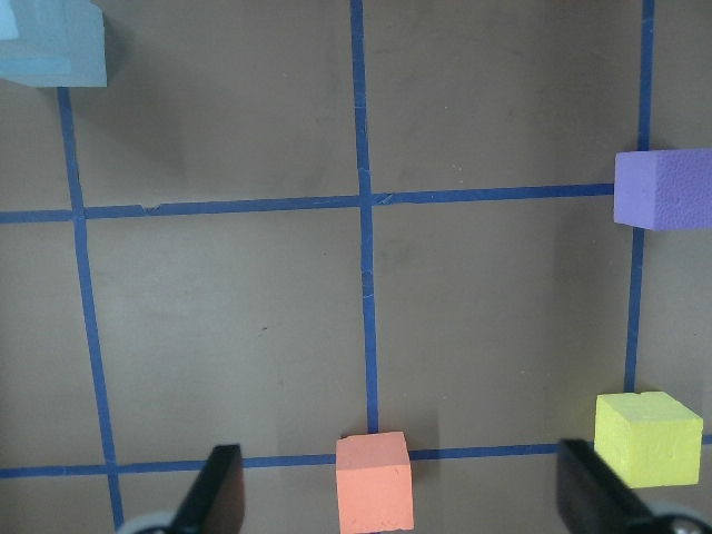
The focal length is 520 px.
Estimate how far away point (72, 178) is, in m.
0.44
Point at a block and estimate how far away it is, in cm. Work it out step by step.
Pixel: (374, 483)
Opposite edges: (338, 485), (411, 480)
Apparent size = √((411 - 338)² + (485 - 480)²) = 73 px
Actual size ≈ 6.0 cm
Distance from the camera = focal length · actual size / apparent size = 520 · 6.0 / 73 = 42.7 cm
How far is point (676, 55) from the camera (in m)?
0.42
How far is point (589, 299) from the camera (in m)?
0.46
